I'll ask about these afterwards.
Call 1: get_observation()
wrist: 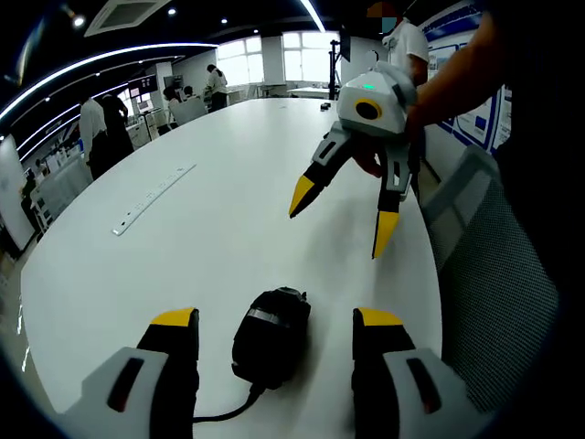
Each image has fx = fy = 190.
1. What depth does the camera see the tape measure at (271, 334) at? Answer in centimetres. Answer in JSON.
{"result_cm": 11.0}
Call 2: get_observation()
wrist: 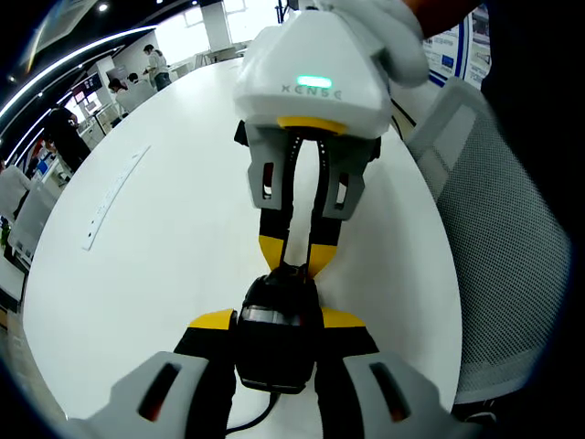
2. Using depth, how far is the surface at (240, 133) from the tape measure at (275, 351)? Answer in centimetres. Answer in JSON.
{"result_cm": 15.1}
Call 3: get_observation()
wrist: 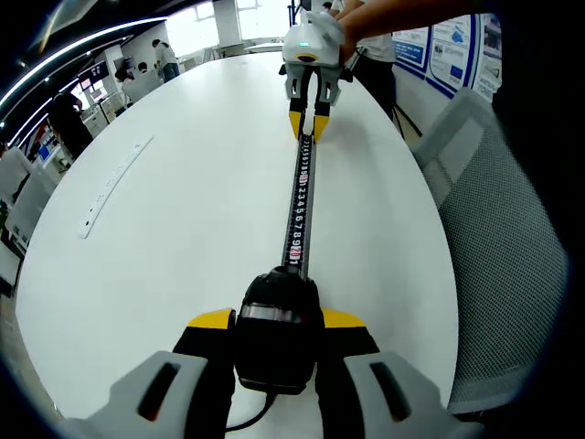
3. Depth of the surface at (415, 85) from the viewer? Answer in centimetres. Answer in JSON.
{"result_cm": 150.4}
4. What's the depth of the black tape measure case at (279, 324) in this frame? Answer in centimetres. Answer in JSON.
{"result_cm": 7.9}
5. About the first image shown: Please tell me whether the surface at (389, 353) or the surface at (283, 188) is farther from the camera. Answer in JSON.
{"result": "surface at (283, 188)"}
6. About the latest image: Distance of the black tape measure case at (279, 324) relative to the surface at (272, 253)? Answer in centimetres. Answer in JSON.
{"result_cm": 11.4}
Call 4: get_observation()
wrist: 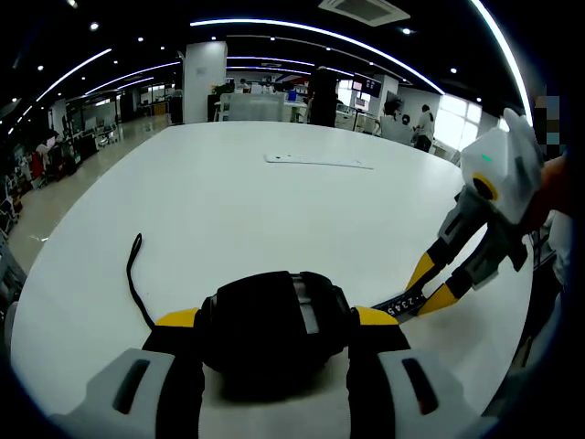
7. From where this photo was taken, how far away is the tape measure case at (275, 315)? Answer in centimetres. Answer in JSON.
{"result_cm": 7.7}
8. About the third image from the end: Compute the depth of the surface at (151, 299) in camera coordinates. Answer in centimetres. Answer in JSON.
{"result_cm": 17.0}
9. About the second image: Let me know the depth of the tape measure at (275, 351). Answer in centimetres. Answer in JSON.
{"result_cm": 7.6}
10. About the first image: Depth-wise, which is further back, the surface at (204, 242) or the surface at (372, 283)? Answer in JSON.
{"result": "surface at (204, 242)"}
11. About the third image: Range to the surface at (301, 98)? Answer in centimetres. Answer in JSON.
{"result_cm": 25.0}
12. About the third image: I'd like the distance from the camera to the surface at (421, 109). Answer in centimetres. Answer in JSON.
{"result_cm": 154.0}
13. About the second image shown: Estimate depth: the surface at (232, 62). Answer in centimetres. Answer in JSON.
{"result_cm": 110.1}
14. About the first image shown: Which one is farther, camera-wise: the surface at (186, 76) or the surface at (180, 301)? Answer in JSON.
{"result": "surface at (186, 76)"}
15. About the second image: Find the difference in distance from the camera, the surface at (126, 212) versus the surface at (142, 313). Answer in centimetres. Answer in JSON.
{"result_cm": 9.1}
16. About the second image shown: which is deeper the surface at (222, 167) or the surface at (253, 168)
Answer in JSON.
{"result": "surface at (222, 167)"}
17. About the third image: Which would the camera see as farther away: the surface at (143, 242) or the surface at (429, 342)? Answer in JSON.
{"result": "surface at (143, 242)"}
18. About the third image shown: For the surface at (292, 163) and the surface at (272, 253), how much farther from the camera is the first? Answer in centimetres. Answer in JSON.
{"result_cm": 7.5}
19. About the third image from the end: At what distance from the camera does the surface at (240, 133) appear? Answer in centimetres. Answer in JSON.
{"result_cm": 14.2}
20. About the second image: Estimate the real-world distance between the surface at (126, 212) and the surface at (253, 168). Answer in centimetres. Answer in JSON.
{"result_cm": 28.0}
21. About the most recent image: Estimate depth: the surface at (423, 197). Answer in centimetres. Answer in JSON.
{"result_cm": 39.2}
